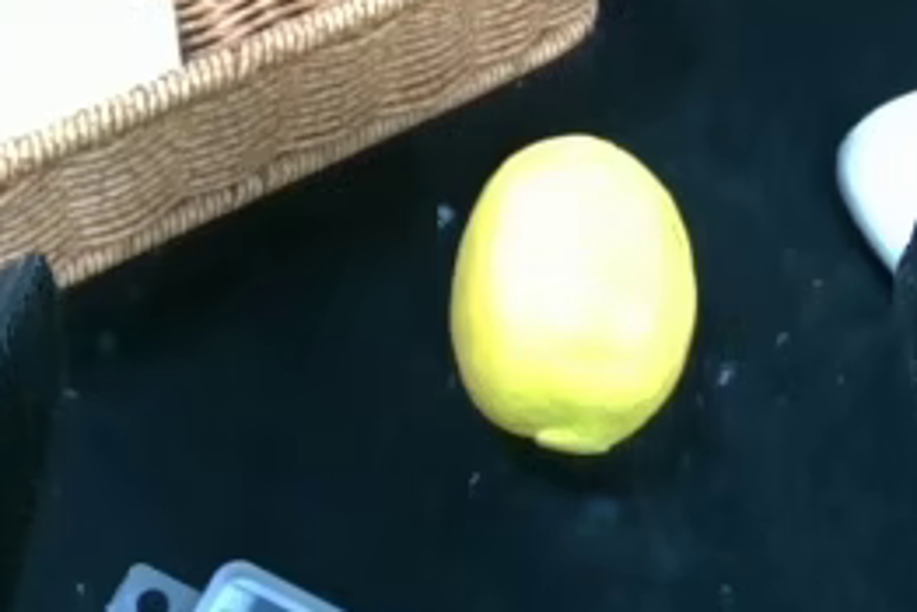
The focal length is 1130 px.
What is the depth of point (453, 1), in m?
0.30
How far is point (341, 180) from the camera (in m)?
0.33
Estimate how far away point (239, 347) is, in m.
0.31
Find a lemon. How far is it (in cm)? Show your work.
Pixel: (575, 278)
Edge pixels: (574, 138), (574, 452)
Apparent span = 452 − 138 = 314 px
Real span ≈ 7.8 cm
Depth = focal length × real span / apparent span = 1130 × 7.8 / 314 = 28.1 cm
